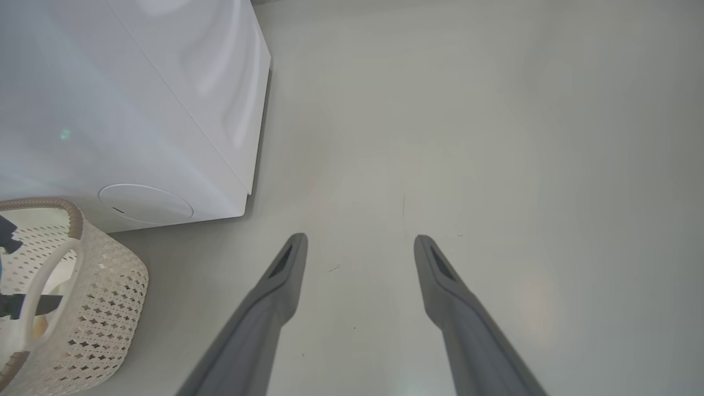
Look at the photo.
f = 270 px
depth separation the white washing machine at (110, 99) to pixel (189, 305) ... 14.0 centimeters.
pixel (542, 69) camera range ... 47.3 centimeters.
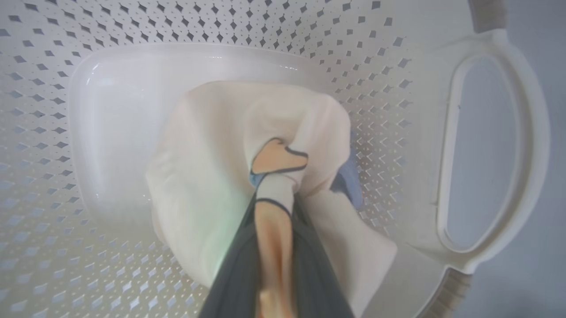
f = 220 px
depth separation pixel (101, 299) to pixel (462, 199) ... 9.9 centimeters.
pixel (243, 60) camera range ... 19.0 centimeters.
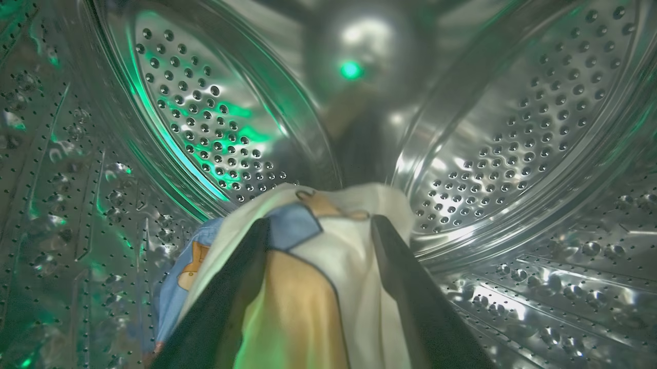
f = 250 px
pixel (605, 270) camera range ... 18.2 centimeters.
